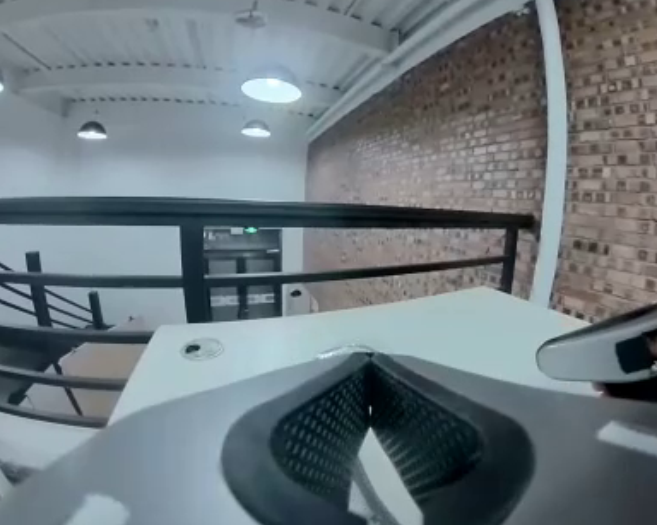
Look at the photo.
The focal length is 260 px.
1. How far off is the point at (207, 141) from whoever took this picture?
Approximately 4968 mm.
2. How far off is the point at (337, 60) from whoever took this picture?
Approximately 2968 mm.
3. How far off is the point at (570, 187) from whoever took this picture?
Approximately 914 mm.
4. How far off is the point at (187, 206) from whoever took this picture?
Approximately 652 mm.
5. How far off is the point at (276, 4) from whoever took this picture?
Approximately 1739 mm.
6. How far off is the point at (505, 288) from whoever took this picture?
Approximately 1174 mm.
